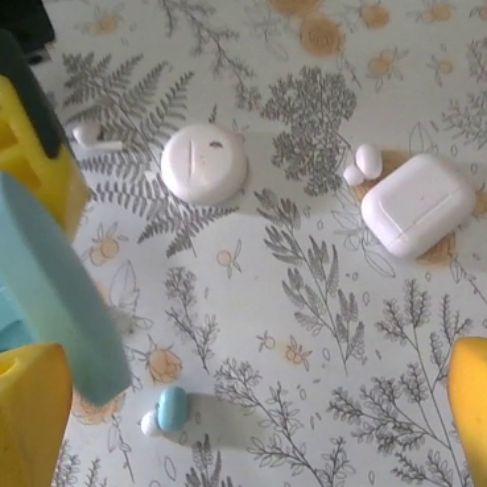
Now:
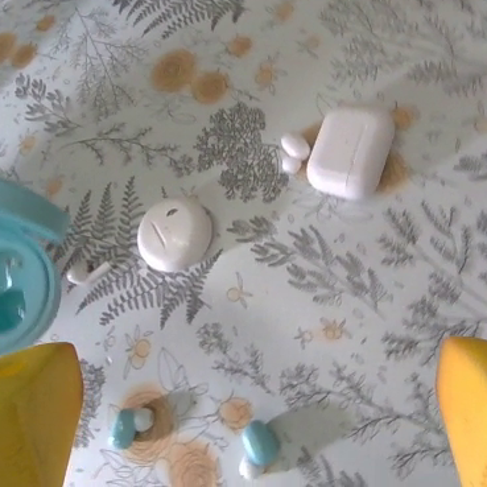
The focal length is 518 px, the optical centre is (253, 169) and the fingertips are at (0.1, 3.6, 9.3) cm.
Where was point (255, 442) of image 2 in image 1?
[169, 405]
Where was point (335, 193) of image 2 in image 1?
[377, 235]
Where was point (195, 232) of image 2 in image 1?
[226, 180]
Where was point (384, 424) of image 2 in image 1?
[290, 462]
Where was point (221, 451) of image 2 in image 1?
[131, 390]
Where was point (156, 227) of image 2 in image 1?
[192, 149]
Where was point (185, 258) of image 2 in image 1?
[201, 196]
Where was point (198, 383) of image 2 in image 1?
[144, 316]
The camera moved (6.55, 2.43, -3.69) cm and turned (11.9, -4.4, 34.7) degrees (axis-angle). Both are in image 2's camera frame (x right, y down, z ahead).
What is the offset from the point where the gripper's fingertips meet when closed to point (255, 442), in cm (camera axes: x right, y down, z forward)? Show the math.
In image 1: (169, 405)
Lens distortion: small
Corrected for the turn = (169, 405) rotated by (-11.9, 4.4, -34.7) degrees = (402, 540)
Parallax in x = 402 - 255 = 147 px
Pixels from centre = 402 - 253 = 149 px
Depth = (focal length × move right - pixels from centre × move ahead) / parallax = (518 × 6.55 - 149 × (-3.69)) / 147 = (3392.9 - (-549.81)) / 147 = 3942.71 / 147 = 26.8 cm
Right of the camera ≈ 0.1 cm
Down from the camera ≈ 14.3 cm
Offset = (right, down, depth) - fingertips = (0.1, 14.3, 26.8) - (0.1, 3.6, 9.3) = (0.0, 10.7, 17.5) cm
Between the fingers? no
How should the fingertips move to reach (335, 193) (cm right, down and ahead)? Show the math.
In image 1: (377, 235)
Lens distortion: small
Corrected for the turn = (377, 235) rotated by (-11.9, 4.4, -34.7) degrees = (472, 244)
Parallax in x = 472 - 335 = 137 px
Pixels from centre = 472 - 253 = 219 px
Depth = (focal length × move right - pixels from centre × move ahead) / parallax = (518 × 6.55 - 219 × (-3.69)) / 137 = (3392.9 - (-808.11)) / 137 = 4201.01 / 137 = 30.7 cm
Right of the camera = (x - centre x) × depth / focal length = (335 - 253) × 30.7 / 518 = 4.9 cm
Down from the camera = (y - centre y) × depth / focal length = (193 - 169) × 30.7 / 518 = 1.4 cm
Offset = (right, down, depth) - fingertips = (4.9, 1.4, 30.7) - (0.1, 3.6, 9.3) = (4.8, -2.2, 21.4) cm
Between the fingers? no
